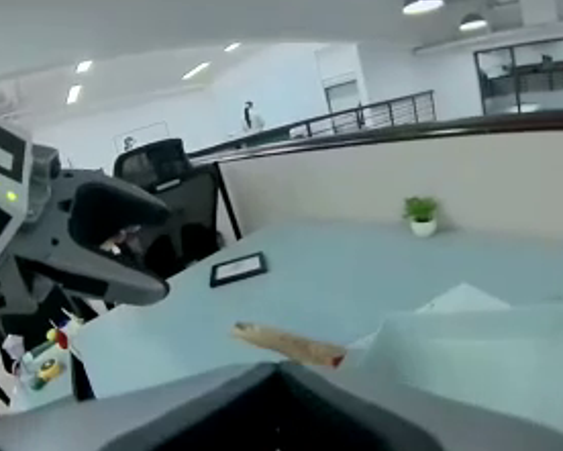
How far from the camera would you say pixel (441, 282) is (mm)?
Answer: 556 mm
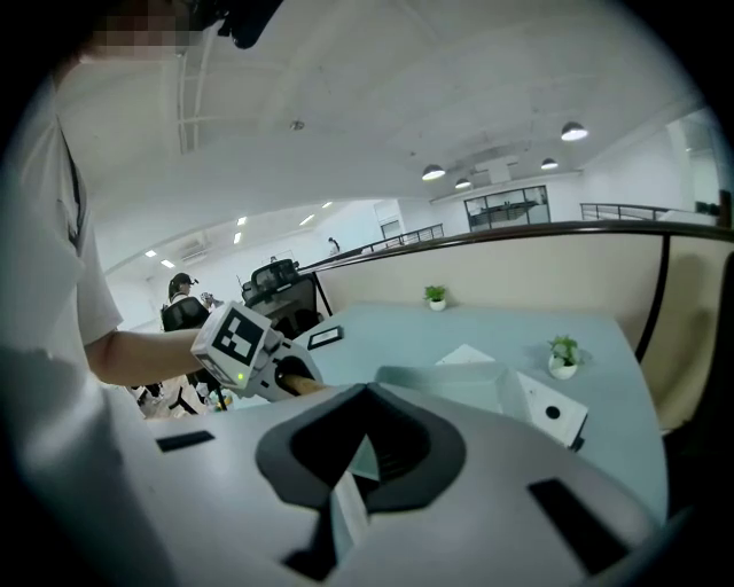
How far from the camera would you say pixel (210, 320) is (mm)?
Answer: 173 mm
